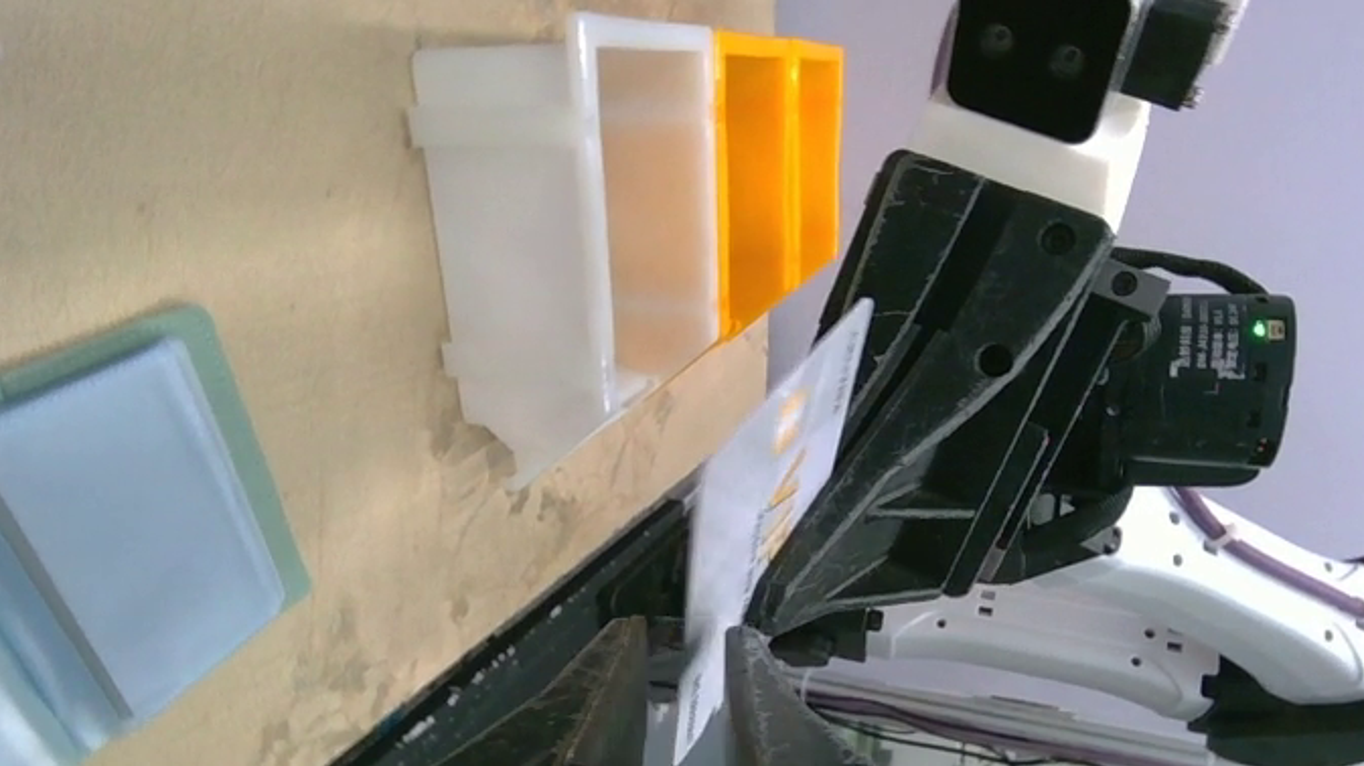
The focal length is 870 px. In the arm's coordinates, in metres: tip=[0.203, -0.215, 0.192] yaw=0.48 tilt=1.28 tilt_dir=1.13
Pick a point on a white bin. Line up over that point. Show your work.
White bin: at (564, 132)
Going straight down, the gripper lands at: (11, 532)
Offset right in the picture: about 0.153 m
Offset up in the picture: about 0.112 m
Picture right, in the arm's axes = (cos(yaw), sin(yaw)) = (cos(0.48), sin(0.48)) = (0.887, 0.462)
Picture up, in the arm's axes = (-sin(yaw), cos(yaw)) = (-0.462, 0.887)
Move = offset right * picture right + offset up * picture up = 0.153 * (0.887, 0.462) + 0.112 * (-0.462, 0.887) = (0.084, 0.170) m
Goal = tip + move = (0.203, -0.215) + (0.084, 0.170) = (0.287, -0.045) m
Distance to move = sqrt(0.084^2 + 0.170^2) = 0.190 m
Lined up before moving (within 0.02 m)? 0.190 >= 0.02, so no
